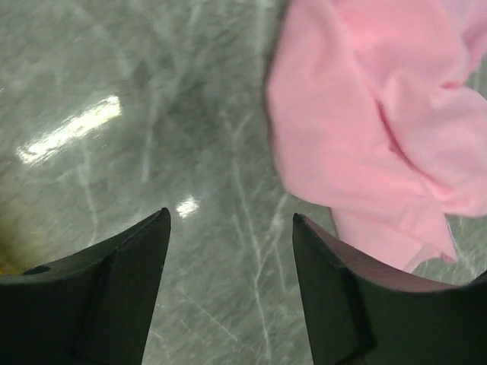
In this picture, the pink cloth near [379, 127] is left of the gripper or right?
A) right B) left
A
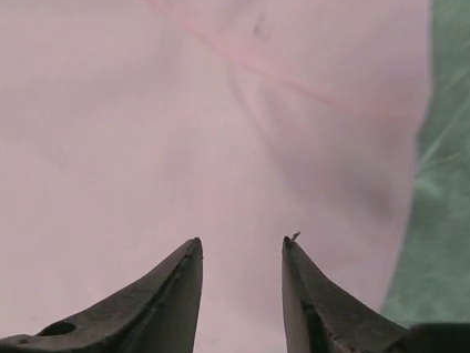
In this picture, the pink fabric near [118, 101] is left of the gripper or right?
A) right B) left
B
